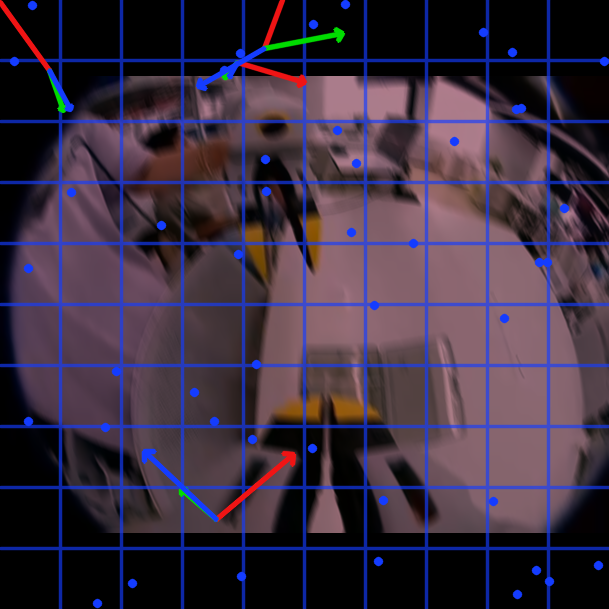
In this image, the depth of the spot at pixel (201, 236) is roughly 78 cm.
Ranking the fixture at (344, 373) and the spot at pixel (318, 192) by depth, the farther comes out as the fixture at (344, 373).
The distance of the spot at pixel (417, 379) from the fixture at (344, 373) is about 11 cm.
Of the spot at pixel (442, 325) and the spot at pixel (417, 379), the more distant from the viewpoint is the spot at pixel (442, 325).
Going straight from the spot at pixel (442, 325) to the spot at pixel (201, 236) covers 99 cm.
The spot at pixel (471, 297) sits 42 cm from the camera.
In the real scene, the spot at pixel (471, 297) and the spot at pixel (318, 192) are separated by 47 cm, point to point.
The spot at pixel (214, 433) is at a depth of 23 cm.
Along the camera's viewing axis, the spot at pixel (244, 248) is 84 cm out.
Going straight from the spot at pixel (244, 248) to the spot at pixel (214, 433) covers 79 cm.
